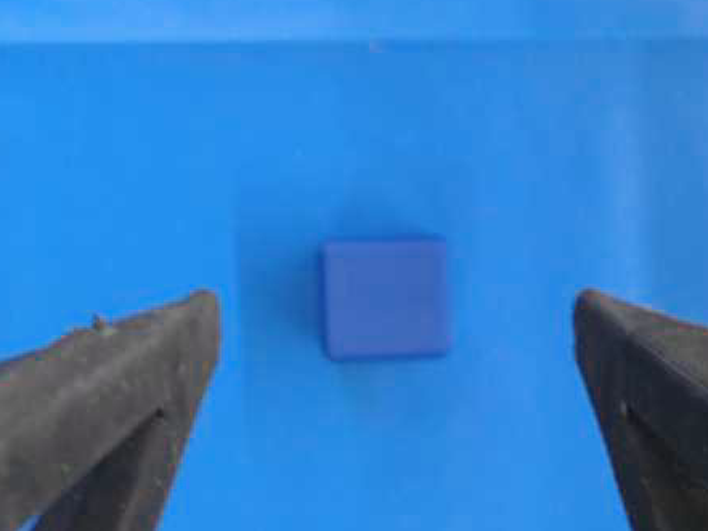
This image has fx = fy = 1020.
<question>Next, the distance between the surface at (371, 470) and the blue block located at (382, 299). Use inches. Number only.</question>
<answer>2.9</answer>
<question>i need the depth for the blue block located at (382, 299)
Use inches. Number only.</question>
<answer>12.2</answer>
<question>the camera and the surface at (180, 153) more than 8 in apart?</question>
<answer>Yes.</answer>
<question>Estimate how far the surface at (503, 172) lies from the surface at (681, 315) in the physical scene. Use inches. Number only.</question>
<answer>3.1</answer>
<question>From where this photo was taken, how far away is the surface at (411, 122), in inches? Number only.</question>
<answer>13.5</answer>
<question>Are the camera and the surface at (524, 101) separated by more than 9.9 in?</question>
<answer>Yes.</answer>
